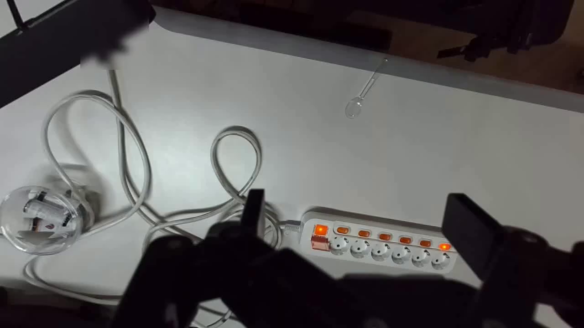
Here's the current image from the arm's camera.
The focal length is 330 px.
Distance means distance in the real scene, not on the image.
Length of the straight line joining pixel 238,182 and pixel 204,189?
Estimated: 6.4 centimetres.

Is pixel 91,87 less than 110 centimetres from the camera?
yep

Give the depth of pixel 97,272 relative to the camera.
The camera is 63.8 centimetres from pixel 97,272.

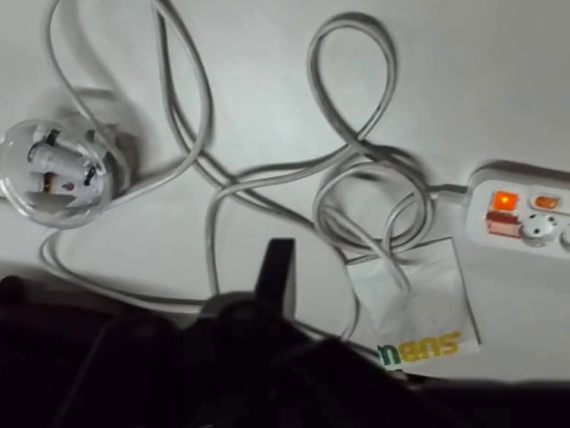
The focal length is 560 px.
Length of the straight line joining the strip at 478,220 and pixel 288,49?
Estimated: 26.3 centimetres.

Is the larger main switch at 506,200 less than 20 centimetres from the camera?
nope

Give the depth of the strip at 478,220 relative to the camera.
The camera is 56.1 centimetres from the strip at 478,220.

